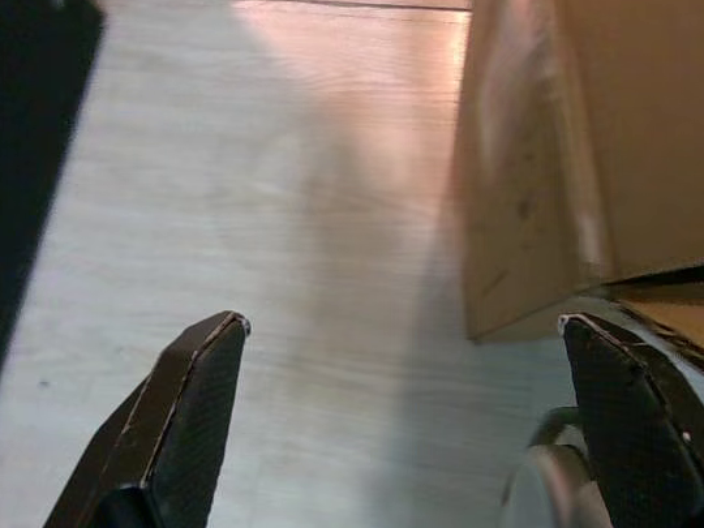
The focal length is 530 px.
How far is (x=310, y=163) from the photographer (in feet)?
1.792

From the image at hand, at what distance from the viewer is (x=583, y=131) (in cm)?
20.1

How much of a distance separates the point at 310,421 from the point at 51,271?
312 millimetres

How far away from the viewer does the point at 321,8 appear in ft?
1.883

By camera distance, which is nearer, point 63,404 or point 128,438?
point 128,438

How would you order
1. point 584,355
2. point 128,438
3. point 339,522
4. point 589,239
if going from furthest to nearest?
point 339,522 > point 589,239 > point 584,355 > point 128,438

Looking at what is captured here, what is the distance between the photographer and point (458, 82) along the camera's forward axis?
0.530 meters

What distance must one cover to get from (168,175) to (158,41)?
158 mm

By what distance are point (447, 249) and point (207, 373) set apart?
437mm

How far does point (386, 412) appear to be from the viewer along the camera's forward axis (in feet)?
1.580

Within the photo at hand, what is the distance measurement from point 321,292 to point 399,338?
0.293 ft

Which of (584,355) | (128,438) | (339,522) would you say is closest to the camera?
(128,438)

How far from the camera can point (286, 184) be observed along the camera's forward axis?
545mm

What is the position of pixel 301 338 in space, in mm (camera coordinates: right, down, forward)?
(-48, 72, 513)

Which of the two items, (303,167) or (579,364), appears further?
(303,167)

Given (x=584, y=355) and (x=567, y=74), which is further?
(x=567, y=74)

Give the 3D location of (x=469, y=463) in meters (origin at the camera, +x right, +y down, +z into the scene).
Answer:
(0.105, 0.177, 0.460)

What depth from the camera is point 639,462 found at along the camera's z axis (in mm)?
79

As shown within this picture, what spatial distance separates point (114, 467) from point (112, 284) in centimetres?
52.6

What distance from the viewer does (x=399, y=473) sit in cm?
46.9

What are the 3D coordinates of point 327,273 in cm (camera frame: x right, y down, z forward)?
(-2.3, 0.9, 52.6)

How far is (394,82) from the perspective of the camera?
1.802 feet
